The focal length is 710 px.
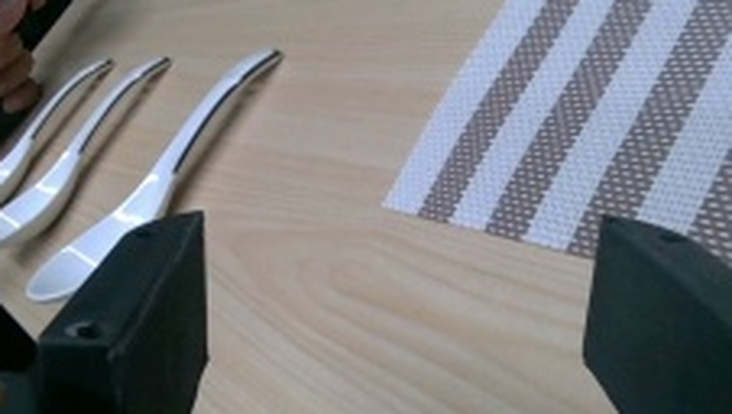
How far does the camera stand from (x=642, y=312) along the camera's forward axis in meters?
0.088

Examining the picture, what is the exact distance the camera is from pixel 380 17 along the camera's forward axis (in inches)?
10.15

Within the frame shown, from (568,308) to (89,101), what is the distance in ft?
1.122

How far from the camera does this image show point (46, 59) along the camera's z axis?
0.537 m

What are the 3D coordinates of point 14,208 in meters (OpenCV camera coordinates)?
(-0.169, 0.001, 0.330)

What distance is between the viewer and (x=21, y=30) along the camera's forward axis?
0.443 metres

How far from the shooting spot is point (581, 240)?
15.3 cm

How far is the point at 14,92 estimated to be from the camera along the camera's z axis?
1.520 ft

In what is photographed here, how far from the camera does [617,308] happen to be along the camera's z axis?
95mm

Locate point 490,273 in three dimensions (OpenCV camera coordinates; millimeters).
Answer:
(28, 15, 162)

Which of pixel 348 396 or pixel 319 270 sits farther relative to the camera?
pixel 319 270

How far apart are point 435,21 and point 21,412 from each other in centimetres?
19.7

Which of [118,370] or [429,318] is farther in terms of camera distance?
[429,318]

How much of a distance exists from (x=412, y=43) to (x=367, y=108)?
0.028 meters

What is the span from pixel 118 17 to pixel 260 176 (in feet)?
0.971

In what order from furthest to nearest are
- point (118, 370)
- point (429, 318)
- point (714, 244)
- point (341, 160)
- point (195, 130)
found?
point (195, 130)
point (341, 160)
point (429, 318)
point (714, 244)
point (118, 370)

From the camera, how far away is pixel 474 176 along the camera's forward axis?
0.183 m
